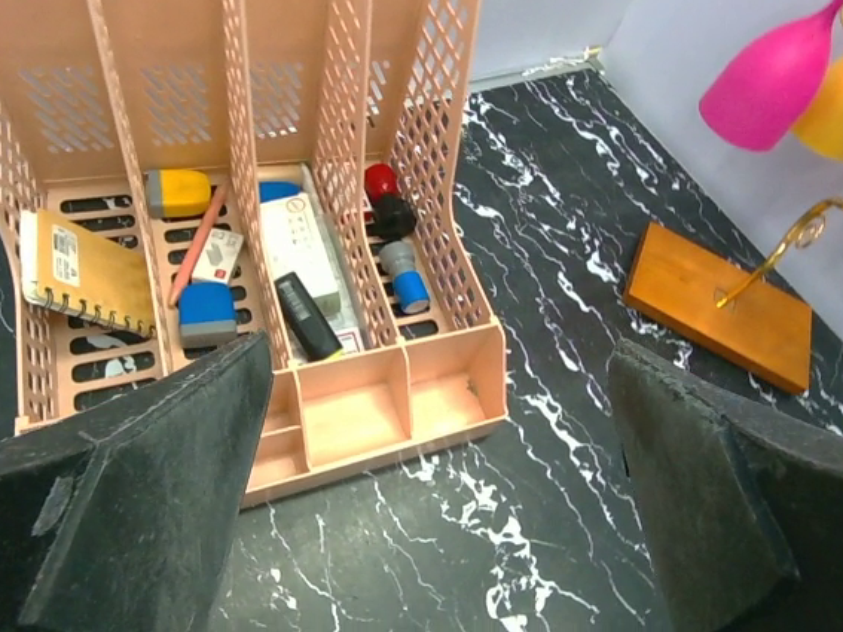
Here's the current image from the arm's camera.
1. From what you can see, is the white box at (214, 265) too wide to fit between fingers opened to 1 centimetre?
Yes
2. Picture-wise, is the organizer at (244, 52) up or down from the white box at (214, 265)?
Up
